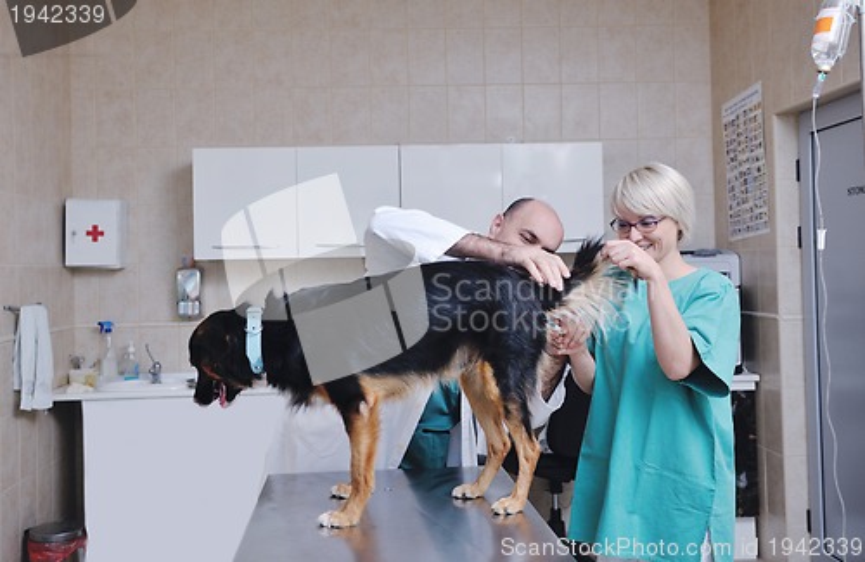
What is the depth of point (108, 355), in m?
3.97
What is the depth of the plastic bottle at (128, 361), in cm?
401.6
